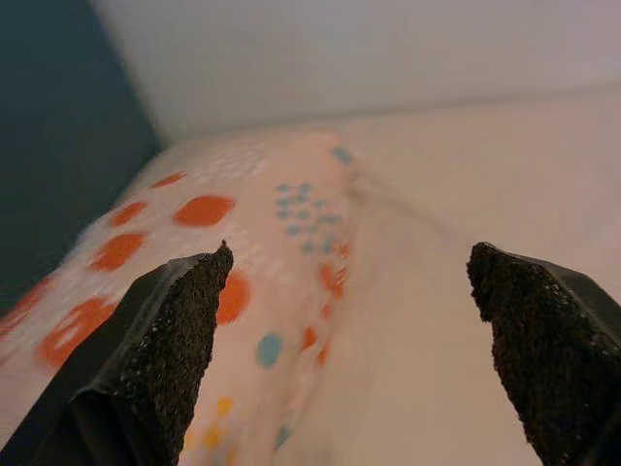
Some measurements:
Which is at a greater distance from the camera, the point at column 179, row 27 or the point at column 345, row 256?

The point at column 179, row 27

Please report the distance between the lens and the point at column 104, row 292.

Approx. 350 millimetres

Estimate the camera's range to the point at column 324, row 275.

Approx. 436 millimetres

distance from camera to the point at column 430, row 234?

Approx. 579 millimetres

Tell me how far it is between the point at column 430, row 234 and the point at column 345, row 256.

Approx. 153 millimetres

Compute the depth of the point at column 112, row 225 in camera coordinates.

Approx. 441 millimetres

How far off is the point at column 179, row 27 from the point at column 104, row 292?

Approx. 701 millimetres

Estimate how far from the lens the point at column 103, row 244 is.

Approx. 413 millimetres

